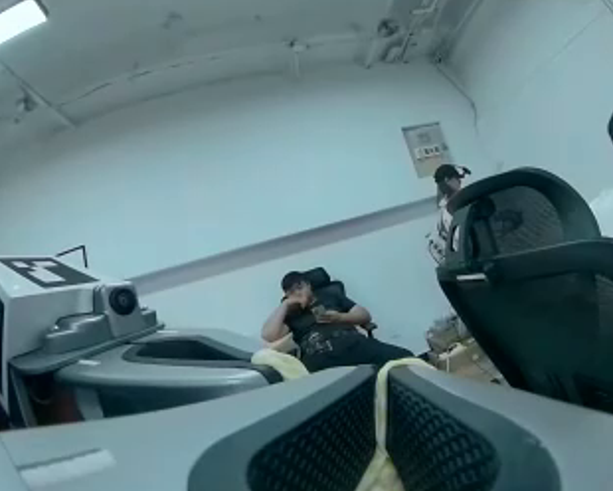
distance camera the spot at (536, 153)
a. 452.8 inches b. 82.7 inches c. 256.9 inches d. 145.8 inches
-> b. 82.7 inches
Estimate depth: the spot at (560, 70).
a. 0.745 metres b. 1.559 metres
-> b. 1.559 metres
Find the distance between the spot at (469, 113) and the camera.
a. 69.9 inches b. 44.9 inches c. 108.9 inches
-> c. 108.9 inches
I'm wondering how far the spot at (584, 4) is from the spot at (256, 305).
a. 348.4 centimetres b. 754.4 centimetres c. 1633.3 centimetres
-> a. 348.4 centimetres
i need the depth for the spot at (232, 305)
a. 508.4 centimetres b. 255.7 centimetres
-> b. 255.7 centimetres
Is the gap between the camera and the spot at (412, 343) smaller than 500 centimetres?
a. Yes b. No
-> a. Yes
